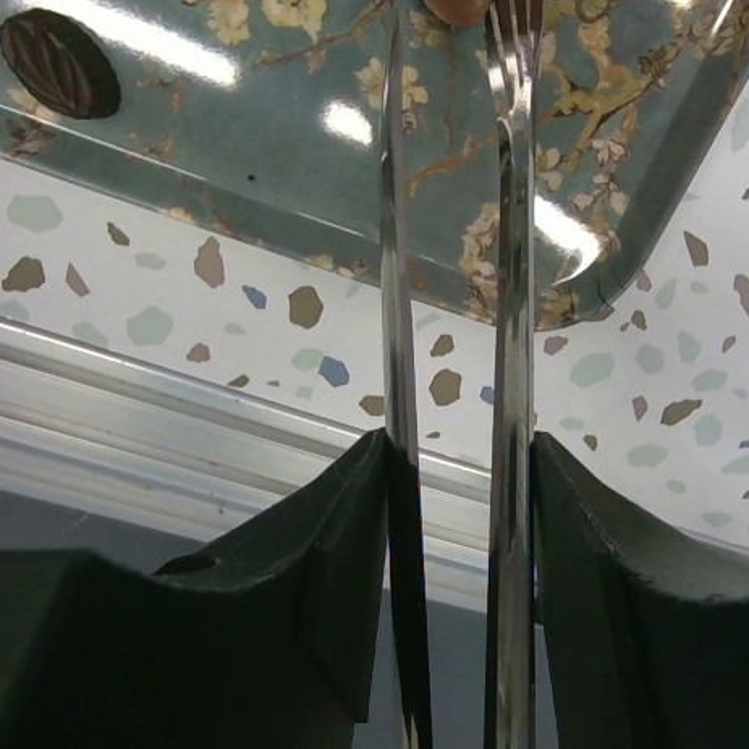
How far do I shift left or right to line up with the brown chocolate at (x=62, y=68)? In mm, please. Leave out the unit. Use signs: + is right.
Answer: -127
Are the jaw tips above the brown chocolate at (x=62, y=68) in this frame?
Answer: no
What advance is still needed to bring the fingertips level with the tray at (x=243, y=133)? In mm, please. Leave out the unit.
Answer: 127
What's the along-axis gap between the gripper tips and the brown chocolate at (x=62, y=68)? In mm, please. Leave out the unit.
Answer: 120
